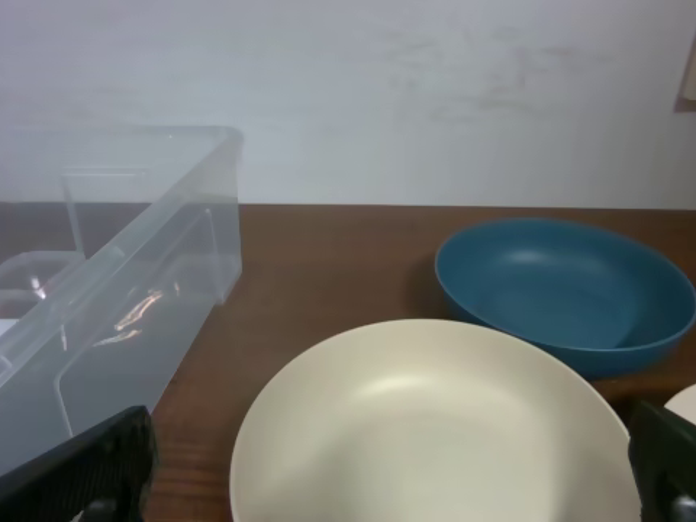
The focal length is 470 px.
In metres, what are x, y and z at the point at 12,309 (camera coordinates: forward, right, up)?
(0.440, -0.299, -0.043)

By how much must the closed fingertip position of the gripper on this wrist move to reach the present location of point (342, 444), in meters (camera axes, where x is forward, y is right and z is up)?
(0.192, -0.009, -0.077)

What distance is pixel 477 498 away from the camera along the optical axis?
25.6 cm

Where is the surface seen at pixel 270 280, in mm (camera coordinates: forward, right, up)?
(470, -75, -19)

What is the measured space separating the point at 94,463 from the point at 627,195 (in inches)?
25.68

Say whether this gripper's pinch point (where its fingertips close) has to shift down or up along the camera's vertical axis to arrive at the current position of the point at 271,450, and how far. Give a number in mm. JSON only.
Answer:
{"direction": "down", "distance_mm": 68}

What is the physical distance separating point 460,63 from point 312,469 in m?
0.456

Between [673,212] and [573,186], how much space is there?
138 mm

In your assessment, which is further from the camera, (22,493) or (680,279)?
(680,279)

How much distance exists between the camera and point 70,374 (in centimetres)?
22.9

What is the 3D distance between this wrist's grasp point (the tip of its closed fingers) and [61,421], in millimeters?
198

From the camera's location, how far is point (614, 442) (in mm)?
230

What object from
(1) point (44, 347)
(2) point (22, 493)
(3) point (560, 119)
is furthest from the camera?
(3) point (560, 119)

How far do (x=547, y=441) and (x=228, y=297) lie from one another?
0.975ft

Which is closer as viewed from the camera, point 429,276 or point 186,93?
point 429,276

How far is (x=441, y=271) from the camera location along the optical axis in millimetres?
400

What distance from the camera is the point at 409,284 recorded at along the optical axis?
0.454 meters

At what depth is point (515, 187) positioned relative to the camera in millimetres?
593

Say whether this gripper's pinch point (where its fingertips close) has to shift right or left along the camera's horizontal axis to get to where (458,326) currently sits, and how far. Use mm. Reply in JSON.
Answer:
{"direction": "right", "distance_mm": 67}

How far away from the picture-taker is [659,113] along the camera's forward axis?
0.526m

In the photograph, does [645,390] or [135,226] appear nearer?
[135,226]

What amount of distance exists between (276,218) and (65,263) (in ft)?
0.752

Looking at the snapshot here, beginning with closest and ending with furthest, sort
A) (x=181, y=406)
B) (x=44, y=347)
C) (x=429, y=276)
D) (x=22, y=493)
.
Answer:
(x=22, y=493), (x=44, y=347), (x=181, y=406), (x=429, y=276)

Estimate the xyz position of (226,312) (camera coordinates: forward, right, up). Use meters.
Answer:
(0.426, -0.106, -0.045)

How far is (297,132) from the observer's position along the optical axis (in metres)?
0.590

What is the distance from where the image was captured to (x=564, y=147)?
1.834 feet

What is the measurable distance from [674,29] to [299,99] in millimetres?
426
